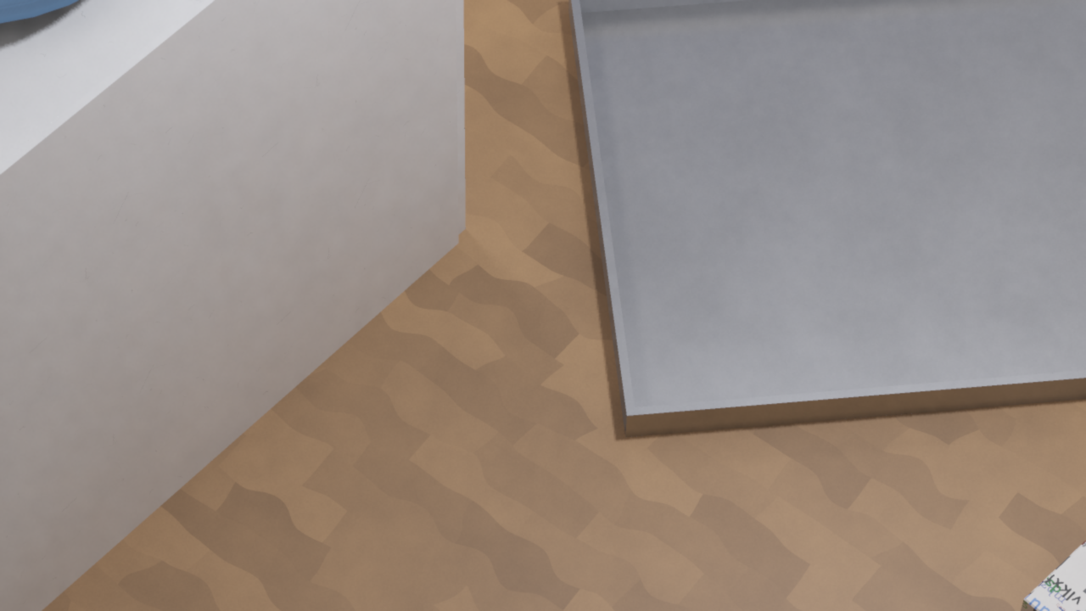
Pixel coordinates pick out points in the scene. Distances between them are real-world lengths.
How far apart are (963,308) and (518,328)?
23.0cm

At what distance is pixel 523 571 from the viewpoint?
183.4cm

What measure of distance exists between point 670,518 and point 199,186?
32.3 cm

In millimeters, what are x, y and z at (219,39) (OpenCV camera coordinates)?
(-140, -115, 1604)

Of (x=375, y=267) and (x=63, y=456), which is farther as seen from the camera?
(x=375, y=267)

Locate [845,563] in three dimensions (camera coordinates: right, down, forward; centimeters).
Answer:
(15.0, 12.7, 183.9)

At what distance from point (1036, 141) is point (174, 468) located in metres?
0.494

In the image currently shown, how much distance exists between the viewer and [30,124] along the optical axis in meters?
1.545

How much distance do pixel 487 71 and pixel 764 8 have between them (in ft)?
0.510

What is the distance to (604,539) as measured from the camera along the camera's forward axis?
184.4 cm

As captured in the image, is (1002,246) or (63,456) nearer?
(63,456)

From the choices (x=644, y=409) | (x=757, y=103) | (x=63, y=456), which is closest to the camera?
(x=63, y=456)

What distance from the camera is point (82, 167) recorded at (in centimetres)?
158.1

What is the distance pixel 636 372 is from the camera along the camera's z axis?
1892 millimetres

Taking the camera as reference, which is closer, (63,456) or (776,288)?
(63,456)

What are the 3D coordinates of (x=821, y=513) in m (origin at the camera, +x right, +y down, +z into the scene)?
(0.139, 0.104, 1.853)

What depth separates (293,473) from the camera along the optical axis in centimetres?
186.2

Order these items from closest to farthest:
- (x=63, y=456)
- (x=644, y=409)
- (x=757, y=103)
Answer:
(x=63, y=456) < (x=644, y=409) < (x=757, y=103)

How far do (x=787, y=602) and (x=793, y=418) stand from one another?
0.337ft

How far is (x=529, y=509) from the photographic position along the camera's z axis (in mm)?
1852

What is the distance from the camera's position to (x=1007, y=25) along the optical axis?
6.603ft

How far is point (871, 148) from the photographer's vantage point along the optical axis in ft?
6.457

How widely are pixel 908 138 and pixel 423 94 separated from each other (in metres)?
0.308
